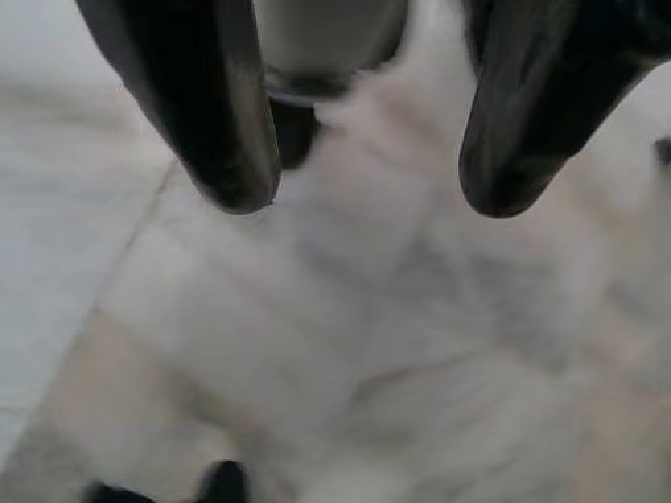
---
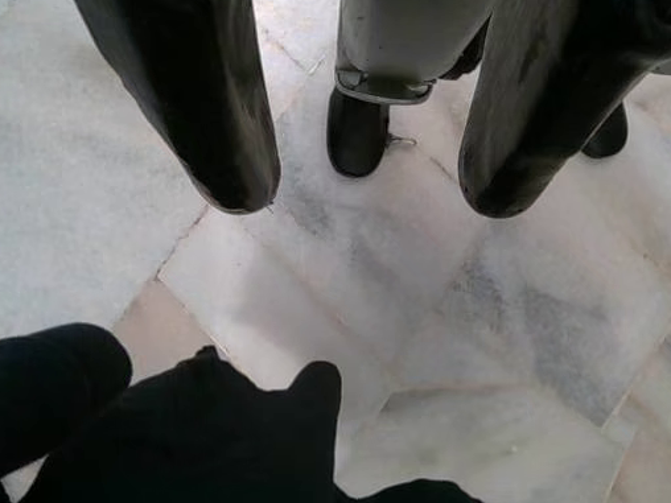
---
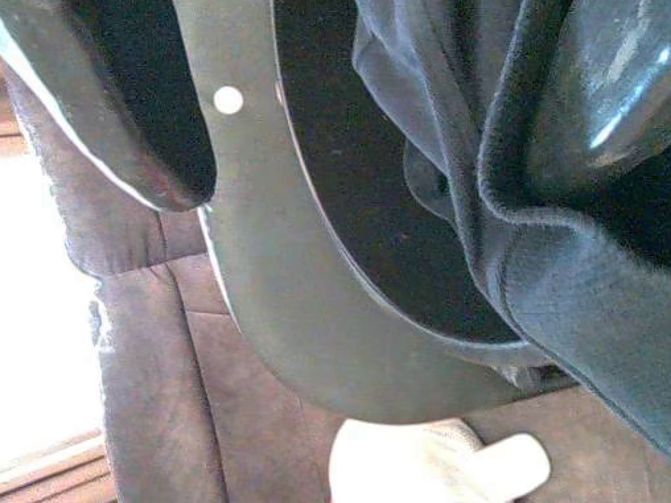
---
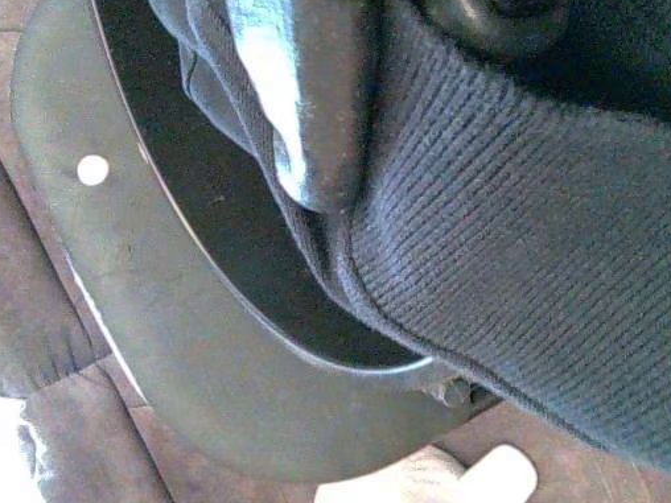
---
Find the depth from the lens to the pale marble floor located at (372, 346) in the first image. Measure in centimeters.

about 63.4 centimetres

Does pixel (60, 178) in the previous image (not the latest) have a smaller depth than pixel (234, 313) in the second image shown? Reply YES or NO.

NO

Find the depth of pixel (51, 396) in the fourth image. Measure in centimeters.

about 91.9 centimetres

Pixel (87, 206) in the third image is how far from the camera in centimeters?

about 98.2 centimetres

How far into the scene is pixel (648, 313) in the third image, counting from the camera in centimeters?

about 6.9 centimetres

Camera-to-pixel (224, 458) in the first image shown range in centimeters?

about 61.9 centimetres

